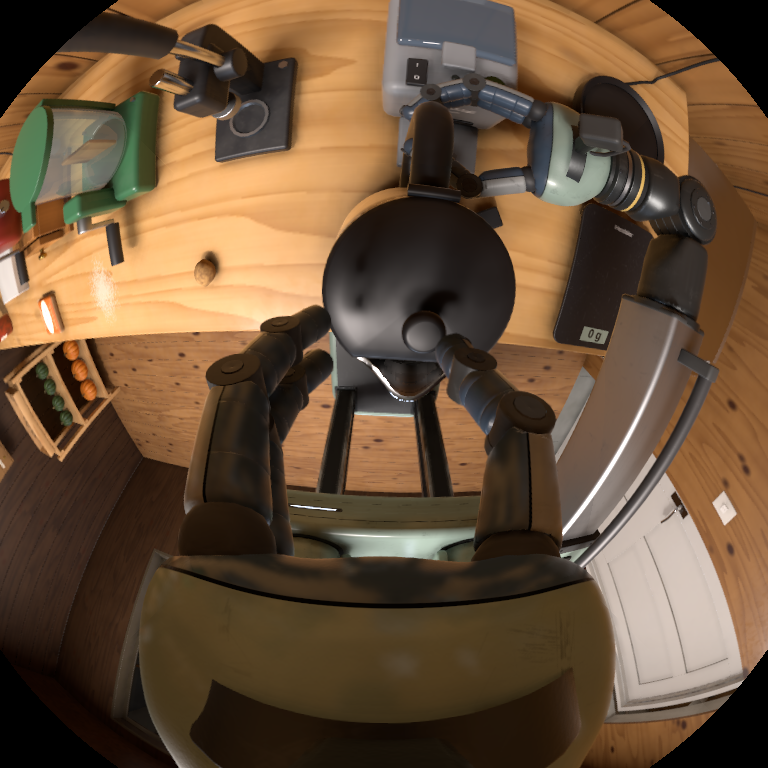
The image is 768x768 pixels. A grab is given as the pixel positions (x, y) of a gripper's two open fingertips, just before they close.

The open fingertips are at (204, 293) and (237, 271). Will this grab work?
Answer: No

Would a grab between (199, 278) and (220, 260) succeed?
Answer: Yes

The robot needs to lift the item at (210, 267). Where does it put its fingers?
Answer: [[195, 249], [225, 289]]

